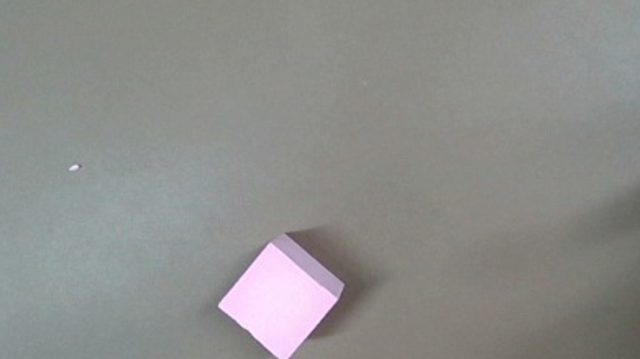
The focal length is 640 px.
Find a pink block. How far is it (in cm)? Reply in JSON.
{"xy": [284, 295], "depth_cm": 44.2}
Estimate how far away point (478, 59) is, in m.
0.489
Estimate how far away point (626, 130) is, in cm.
49.3
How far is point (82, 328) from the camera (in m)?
0.505
